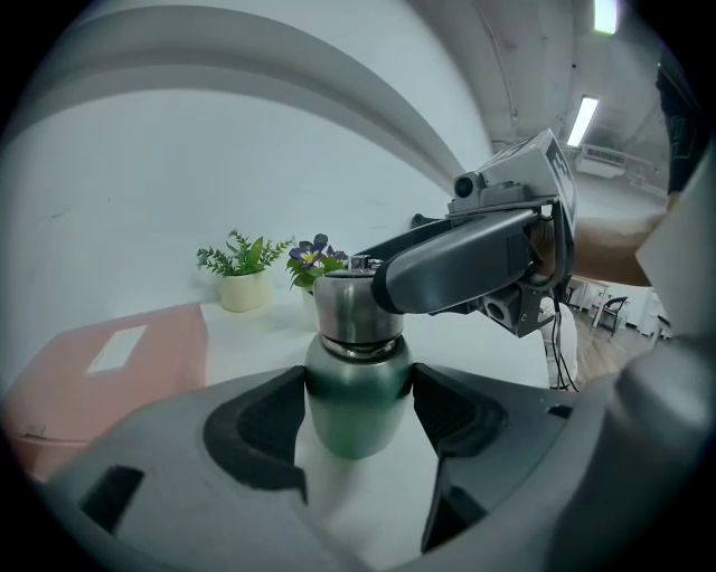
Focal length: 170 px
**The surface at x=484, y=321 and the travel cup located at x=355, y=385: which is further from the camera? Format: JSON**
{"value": "surface at x=484, y=321"}

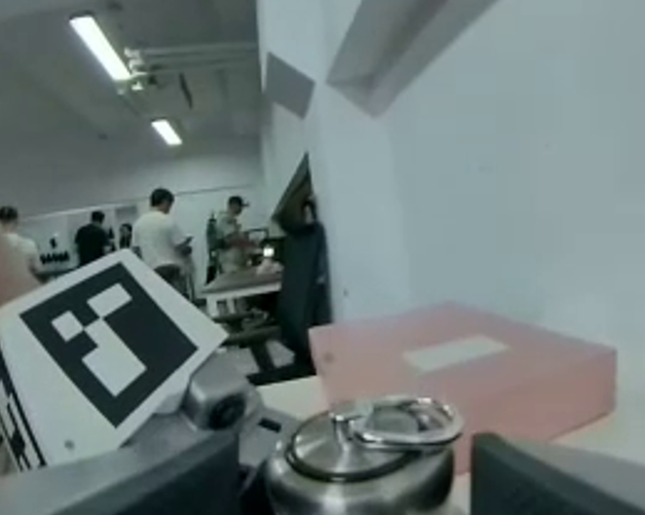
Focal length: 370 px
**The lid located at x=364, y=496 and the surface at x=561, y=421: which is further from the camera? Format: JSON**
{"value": "surface at x=561, y=421"}

